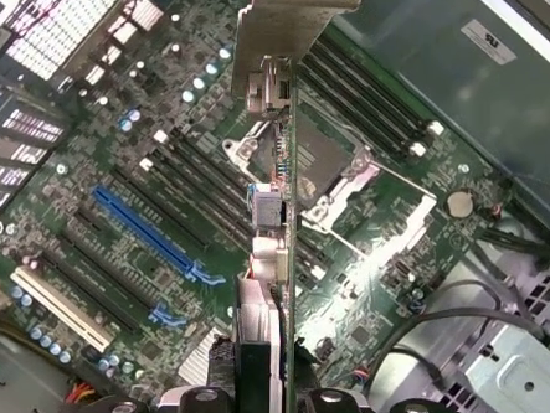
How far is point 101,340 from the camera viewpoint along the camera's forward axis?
1.113 ft

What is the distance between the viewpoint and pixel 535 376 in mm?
303

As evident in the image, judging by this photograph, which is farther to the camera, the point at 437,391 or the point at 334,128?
the point at 437,391

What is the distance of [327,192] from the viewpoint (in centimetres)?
36.7

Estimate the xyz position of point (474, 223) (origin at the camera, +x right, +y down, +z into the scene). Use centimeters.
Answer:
(15.1, 1.3, 38.3)

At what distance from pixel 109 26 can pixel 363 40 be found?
18.1 cm

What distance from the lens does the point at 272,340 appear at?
0.127 meters

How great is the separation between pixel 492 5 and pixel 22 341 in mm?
361

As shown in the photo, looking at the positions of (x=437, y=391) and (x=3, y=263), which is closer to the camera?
(x=3, y=263)

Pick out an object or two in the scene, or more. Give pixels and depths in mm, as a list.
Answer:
- motherboard (90, 143): 351 mm
- gpu (268, 279): 148 mm
- processor socket (324, 160): 367 mm

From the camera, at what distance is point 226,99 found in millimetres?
356

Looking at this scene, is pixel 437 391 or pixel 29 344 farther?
pixel 437 391

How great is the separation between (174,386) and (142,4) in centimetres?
27.4

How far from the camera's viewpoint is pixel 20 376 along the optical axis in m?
0.312

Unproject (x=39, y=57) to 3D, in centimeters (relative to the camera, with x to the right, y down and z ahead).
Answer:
(-14.1, -8.9, 28.1)

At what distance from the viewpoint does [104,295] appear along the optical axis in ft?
1.155

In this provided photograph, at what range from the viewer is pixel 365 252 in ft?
1.221

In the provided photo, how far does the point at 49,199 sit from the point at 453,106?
0.298m
